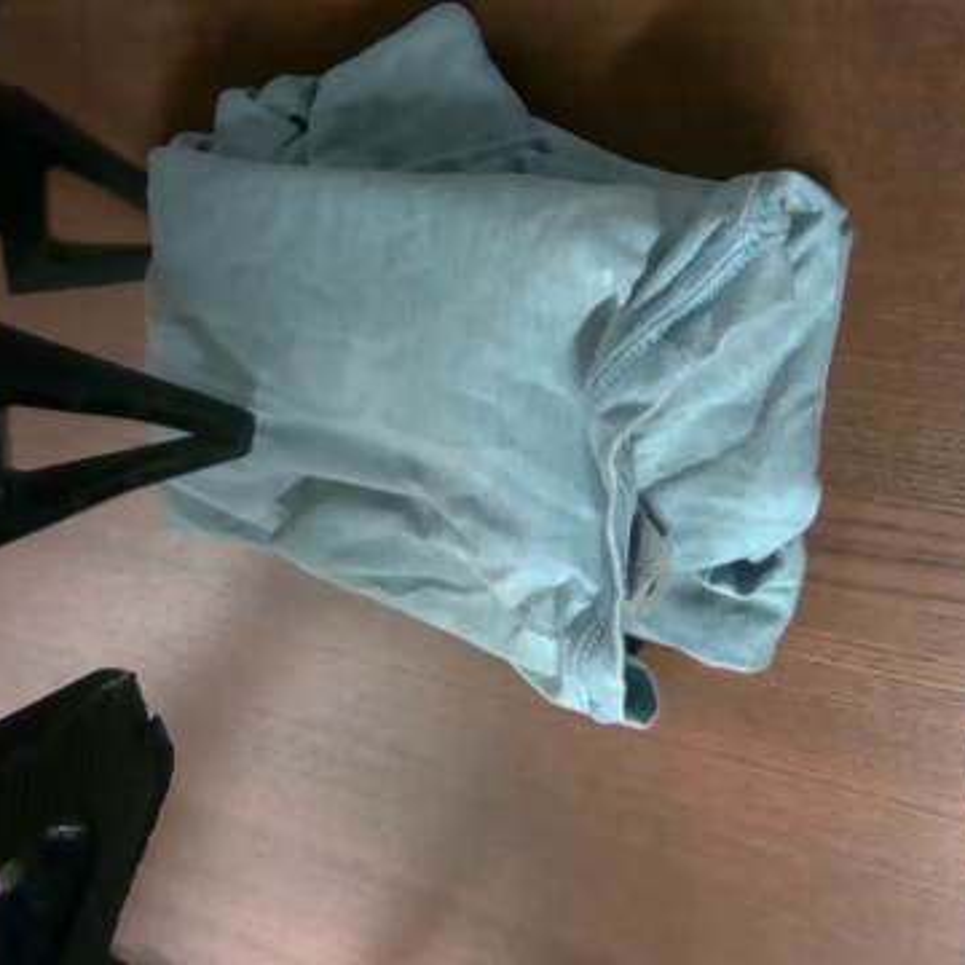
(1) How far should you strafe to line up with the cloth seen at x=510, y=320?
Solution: left 1.5 cm
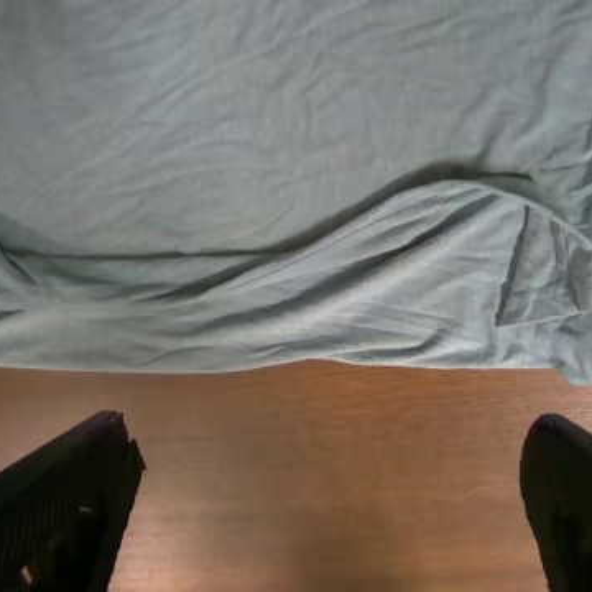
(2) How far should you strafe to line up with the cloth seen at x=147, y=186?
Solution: left 13.9 cm
